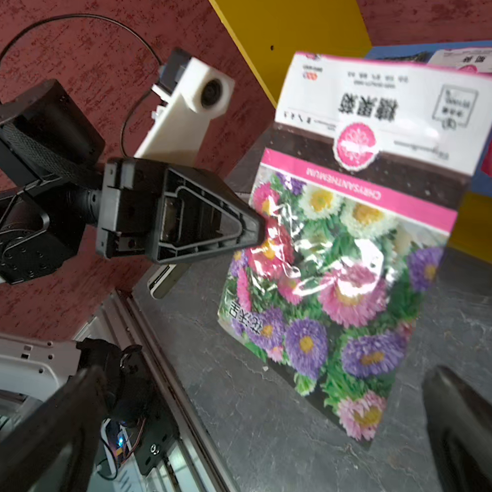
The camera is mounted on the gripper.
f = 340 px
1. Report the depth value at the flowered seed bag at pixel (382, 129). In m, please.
0.169 meters
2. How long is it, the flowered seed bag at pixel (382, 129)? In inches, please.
6.6 inches
